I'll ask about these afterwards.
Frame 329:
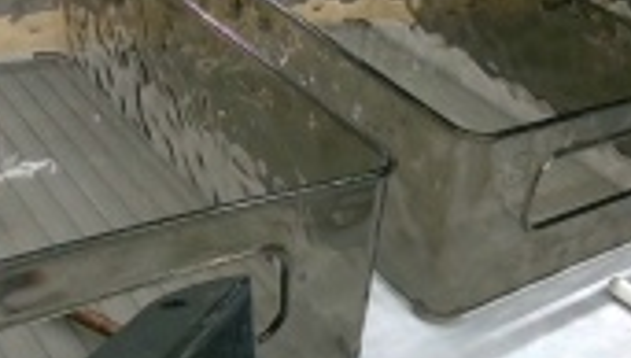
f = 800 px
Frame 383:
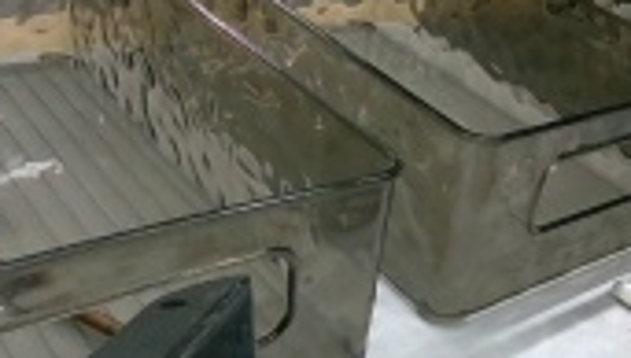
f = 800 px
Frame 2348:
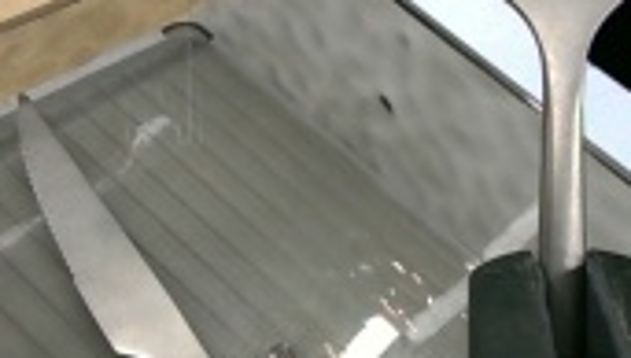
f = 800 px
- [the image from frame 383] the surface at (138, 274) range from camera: 19 centimetres.
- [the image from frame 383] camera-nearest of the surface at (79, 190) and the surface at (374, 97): The surface at (374, 97).
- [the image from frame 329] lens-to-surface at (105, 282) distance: 18 centimetres.
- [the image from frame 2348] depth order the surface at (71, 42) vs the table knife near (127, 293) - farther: The surface at (71, 42).
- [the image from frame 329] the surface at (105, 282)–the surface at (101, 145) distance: 19 centimetres.
